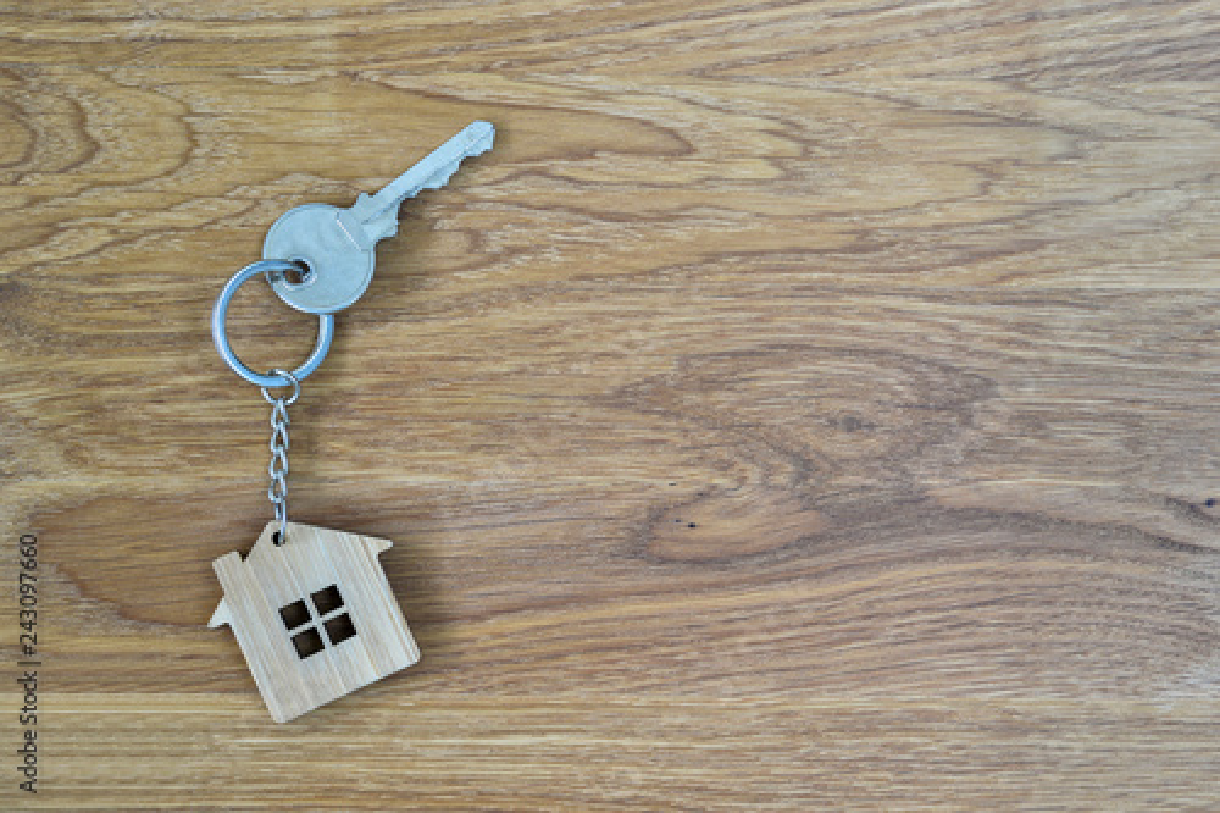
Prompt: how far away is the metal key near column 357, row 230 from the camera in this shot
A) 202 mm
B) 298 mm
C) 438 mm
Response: B

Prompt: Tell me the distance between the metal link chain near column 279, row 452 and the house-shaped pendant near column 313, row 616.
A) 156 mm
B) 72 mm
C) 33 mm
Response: C

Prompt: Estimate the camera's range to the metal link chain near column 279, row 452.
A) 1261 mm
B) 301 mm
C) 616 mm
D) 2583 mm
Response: B

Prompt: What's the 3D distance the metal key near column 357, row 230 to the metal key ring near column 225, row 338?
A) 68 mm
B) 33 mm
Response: B

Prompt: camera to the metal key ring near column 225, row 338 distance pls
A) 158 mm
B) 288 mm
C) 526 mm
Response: B

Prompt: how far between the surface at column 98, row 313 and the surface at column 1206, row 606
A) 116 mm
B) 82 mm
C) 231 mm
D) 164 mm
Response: C

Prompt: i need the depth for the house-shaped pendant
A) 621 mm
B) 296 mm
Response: B

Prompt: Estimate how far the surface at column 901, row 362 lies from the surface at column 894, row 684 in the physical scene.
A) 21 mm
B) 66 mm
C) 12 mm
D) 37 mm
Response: B

